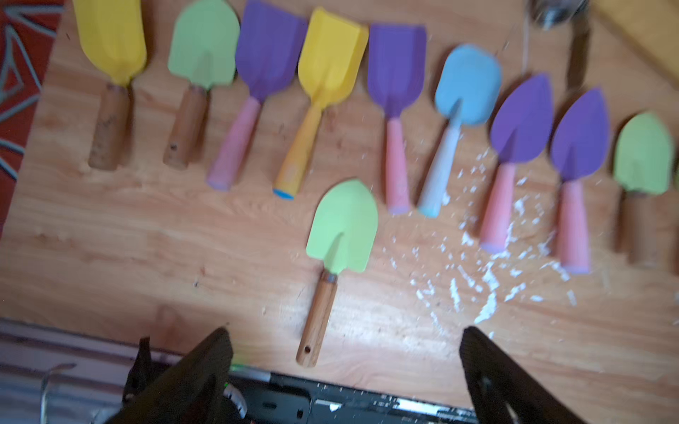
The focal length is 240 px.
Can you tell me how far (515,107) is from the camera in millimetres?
294

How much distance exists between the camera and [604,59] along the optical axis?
314mm

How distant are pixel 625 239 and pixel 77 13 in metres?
0.681

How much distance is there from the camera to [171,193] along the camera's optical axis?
0.274 meters

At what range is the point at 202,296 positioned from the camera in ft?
0.892

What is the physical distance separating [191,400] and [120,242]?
278mm

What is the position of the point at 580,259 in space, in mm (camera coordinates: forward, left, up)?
(264, -263, -57)

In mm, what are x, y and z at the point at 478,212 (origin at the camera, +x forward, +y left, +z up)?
(296, -167, -8)

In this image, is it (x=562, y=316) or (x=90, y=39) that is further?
(x=562, y=316)

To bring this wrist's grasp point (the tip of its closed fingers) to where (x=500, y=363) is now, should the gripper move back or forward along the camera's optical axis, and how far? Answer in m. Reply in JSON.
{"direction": "back", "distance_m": 0.024}

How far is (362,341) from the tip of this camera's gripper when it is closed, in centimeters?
21.4

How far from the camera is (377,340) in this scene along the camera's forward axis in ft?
0.929

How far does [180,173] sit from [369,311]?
0.268 m

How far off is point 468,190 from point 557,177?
0.392ft

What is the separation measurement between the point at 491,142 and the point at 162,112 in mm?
397

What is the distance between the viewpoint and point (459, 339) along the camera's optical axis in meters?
0.289

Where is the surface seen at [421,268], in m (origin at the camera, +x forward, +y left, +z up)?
(0.289, -0.094, -0.072)

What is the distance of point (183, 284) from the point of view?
27.1 cm

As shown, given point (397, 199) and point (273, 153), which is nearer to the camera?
point (397, 199)

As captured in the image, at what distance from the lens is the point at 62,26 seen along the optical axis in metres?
0.274

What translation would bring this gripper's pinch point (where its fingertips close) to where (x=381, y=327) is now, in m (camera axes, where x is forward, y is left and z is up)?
(0.189, -0.045, -0.087)

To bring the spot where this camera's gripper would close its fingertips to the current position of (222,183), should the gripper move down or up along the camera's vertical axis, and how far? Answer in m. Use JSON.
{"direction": "up", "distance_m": 0.072}

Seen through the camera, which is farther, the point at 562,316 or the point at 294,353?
the point at 562,316

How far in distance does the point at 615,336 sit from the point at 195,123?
561 millimetres

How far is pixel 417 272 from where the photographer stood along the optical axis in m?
0.288
